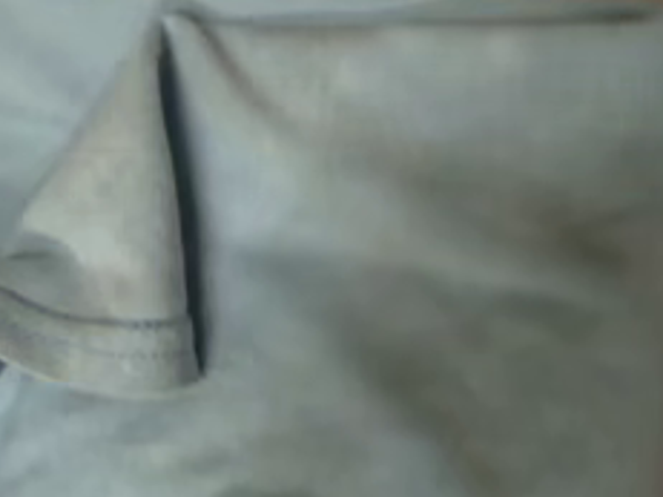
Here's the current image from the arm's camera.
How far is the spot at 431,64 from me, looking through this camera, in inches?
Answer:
8.0
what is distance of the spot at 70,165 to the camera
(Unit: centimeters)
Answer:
21.6
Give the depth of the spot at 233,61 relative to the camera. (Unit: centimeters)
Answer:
21.4
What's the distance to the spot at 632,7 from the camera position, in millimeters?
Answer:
195
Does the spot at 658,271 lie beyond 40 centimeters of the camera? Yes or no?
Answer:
No
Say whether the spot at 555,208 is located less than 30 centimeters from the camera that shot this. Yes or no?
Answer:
Yes
